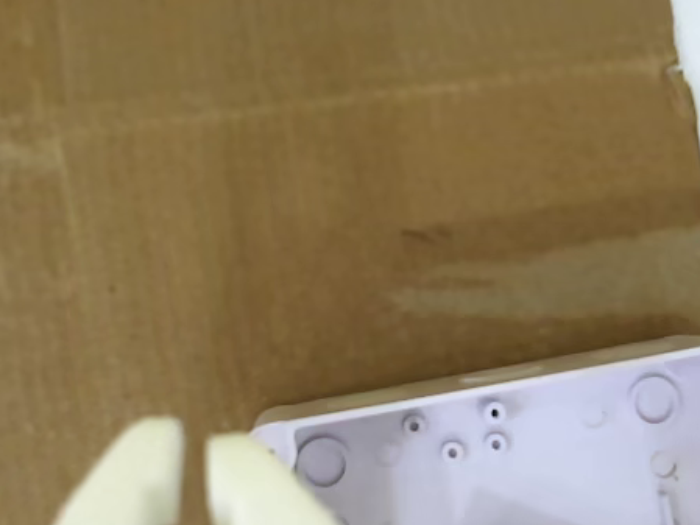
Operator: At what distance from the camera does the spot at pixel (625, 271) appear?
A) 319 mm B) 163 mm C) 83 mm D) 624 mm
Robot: A) 319 mm
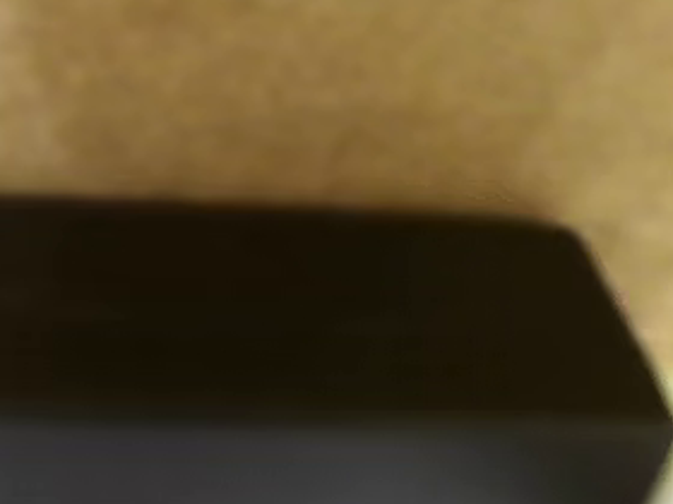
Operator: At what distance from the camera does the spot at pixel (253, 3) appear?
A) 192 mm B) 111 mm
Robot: B) 111 mm
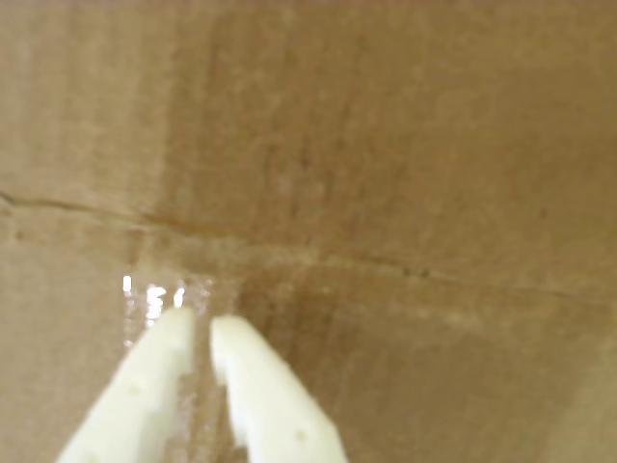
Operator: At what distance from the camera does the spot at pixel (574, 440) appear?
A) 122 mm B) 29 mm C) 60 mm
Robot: A) 122 mm
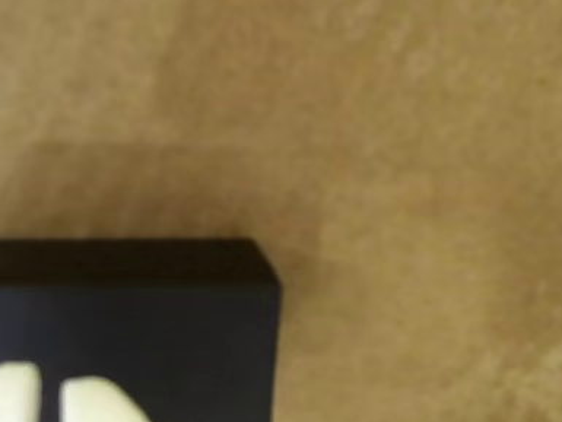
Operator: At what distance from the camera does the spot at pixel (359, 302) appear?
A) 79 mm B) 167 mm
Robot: B) 167 mm
